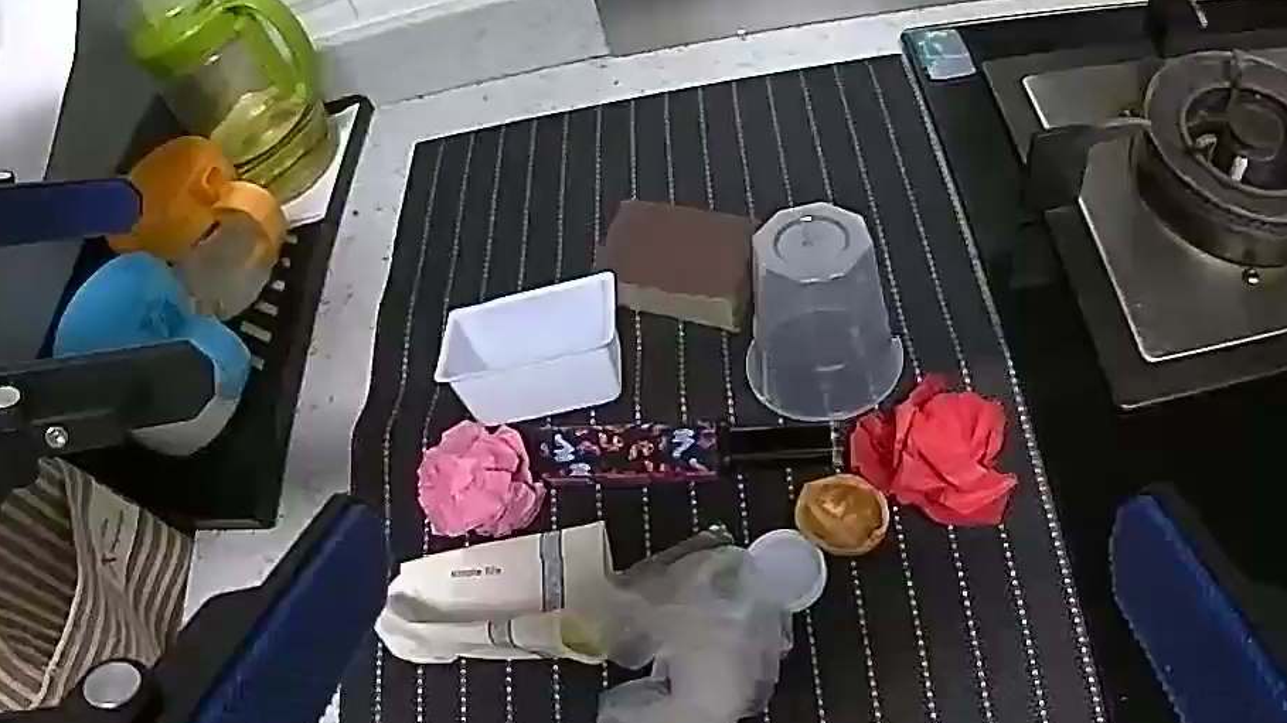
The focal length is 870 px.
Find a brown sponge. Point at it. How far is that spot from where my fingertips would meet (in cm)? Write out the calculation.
Where the fingertips would meet: at (751, 498), depth: about 12.9 cm
Brown sponge: at (684, 263), depth: about 39.5 cm
Forward = object depth - fingertip depth = 39.5 - 12.9 = 26.6 cm
Right of the fingertips: about -2.8 cm
Down from the fingertips: about -3.4 cm
Straight-line distance = sqrt(forward^2 + right^2 + down^2) = sqrt(26.6^2 + (-2.8)^2 + (-3.4)^2) = 27.0 cm
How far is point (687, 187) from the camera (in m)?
0.459
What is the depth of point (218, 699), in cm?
6.3
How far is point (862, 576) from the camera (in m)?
0.319
